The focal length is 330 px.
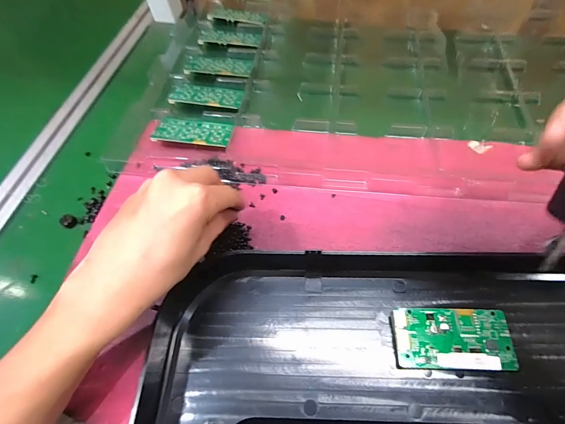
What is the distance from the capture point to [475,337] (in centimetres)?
26.5

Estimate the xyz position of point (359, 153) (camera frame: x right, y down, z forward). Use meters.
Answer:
(0.091, -0.068, 0.379)

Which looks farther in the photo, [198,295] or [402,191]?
[402,191]

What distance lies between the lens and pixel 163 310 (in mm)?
297

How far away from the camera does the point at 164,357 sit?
0.938 feet

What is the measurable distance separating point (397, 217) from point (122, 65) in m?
0.475

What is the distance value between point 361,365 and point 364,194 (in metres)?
0.173

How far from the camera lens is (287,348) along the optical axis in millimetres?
284

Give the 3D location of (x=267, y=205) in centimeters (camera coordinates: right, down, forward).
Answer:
(-1.6, -0.6, 35.9)

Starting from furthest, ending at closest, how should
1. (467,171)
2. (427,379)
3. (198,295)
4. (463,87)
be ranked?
1. (463,87)
2. (467,171)
3. (198,295)
4. (427,379)

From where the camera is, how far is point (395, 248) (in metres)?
0.321

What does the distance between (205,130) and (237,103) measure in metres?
0.056

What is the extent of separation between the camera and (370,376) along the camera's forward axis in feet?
0.872

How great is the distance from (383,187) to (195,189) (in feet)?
0.714

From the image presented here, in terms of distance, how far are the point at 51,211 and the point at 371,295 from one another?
1.185 ft

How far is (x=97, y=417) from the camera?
278 millimetres

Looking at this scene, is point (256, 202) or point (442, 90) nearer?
point (256, 202)

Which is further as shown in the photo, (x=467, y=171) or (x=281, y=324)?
(x=467, y=171)

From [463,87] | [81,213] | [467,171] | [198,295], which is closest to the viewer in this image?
[198,295]

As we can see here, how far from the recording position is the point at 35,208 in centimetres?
38.3

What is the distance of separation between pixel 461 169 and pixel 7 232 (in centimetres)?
50.2

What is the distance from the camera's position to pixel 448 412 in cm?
24.6

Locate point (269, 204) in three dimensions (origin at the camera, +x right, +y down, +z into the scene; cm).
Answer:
(-1.3, -0.8, 36.0)
